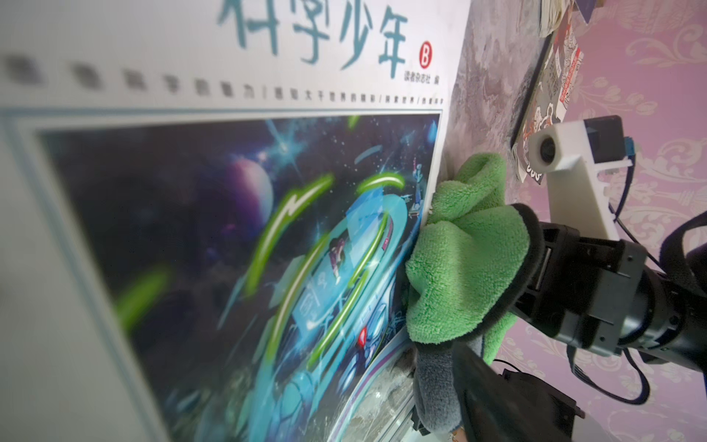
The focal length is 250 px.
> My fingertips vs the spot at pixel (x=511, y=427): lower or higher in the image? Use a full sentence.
In the image, the fingertips appear higher than the spot at pixel (x=511, y=427).
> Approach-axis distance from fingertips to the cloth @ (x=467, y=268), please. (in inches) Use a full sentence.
In the pointing direction, the distance still to close between the jaws and the cloth @ (x=467, y=268) is 2.5 inches.
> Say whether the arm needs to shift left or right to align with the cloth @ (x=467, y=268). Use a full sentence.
Relative to my fingers, the cloth @ (x=467, y=268) is on my right.
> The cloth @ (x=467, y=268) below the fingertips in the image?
No.
